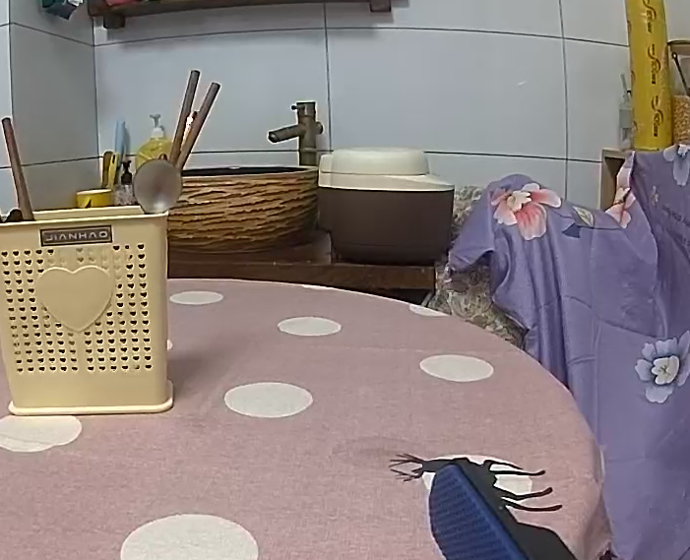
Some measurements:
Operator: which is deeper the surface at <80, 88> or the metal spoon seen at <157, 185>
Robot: the surface at <80, 88>
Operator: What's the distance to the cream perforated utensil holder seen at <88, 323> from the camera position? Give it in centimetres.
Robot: 41.5cm
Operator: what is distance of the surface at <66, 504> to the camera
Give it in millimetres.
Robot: 311mm
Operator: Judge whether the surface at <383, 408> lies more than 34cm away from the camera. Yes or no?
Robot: yes
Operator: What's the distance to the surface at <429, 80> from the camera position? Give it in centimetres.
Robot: 139.2cm
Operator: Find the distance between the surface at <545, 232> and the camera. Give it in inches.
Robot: 37.9in
